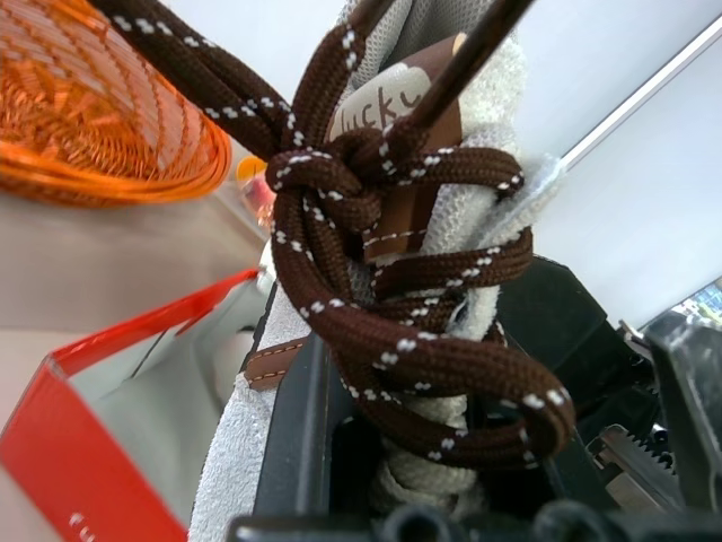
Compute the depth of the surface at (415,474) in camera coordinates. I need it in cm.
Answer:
6 cm
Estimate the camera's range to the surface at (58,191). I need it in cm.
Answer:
30 cm
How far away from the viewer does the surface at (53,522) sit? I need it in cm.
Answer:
20 cm
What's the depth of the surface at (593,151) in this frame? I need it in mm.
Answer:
997 mm
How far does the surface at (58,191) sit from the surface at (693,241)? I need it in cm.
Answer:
119 cm
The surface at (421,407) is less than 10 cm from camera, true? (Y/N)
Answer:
Y
